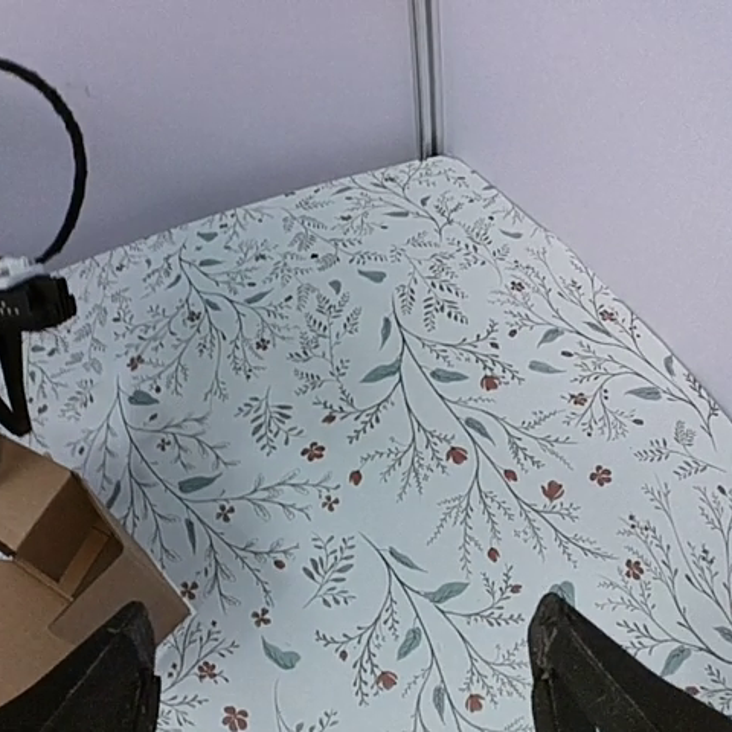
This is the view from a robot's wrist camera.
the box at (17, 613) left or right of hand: left
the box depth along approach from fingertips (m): 0.14
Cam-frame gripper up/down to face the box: down
